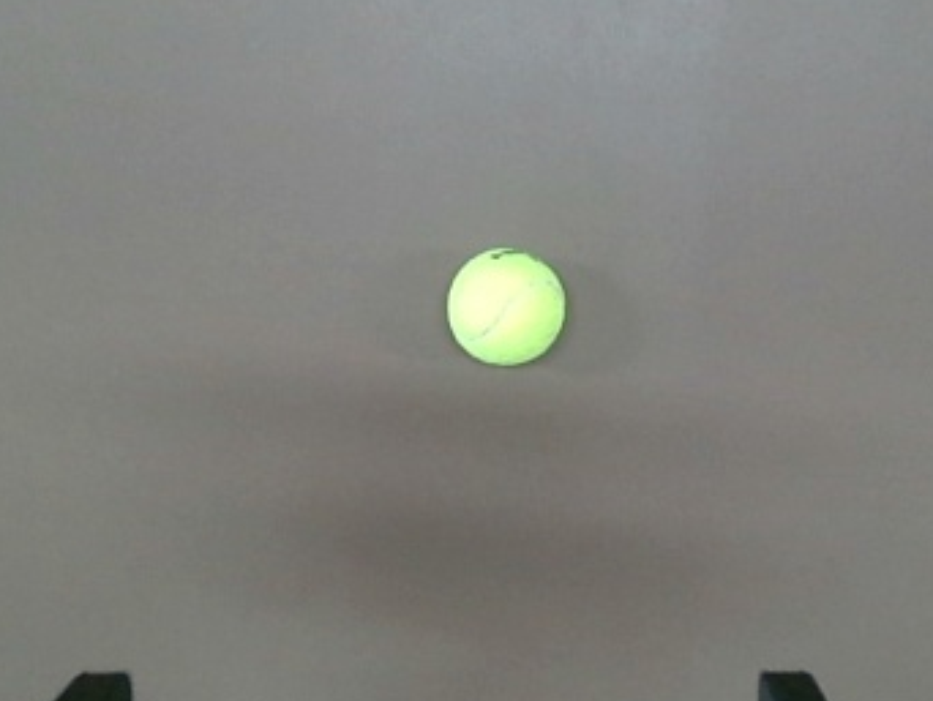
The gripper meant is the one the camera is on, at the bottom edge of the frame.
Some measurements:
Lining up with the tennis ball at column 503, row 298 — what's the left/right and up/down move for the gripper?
3 mm to the right; 20 mm up
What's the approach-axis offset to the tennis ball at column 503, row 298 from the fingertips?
Around 426 mm
